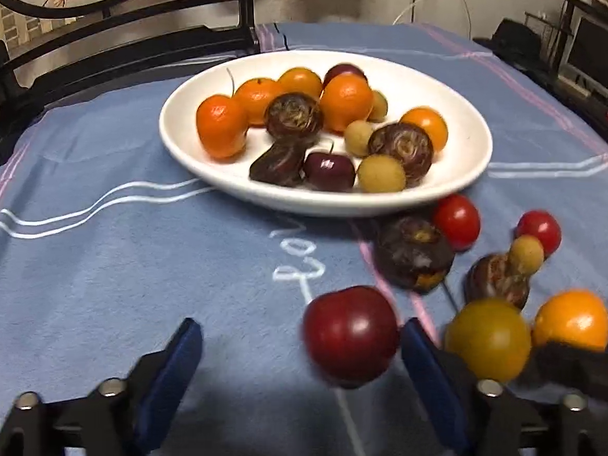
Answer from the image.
Measured from the camera, the dark red plum is 10.8 cm away.
The real-world width of the dark red plum is close to 3.6 cm.
The depth at the orange fruit is 8.8 cm.
The yellow-green tomato has a depth from the camera of 10.4 cm.
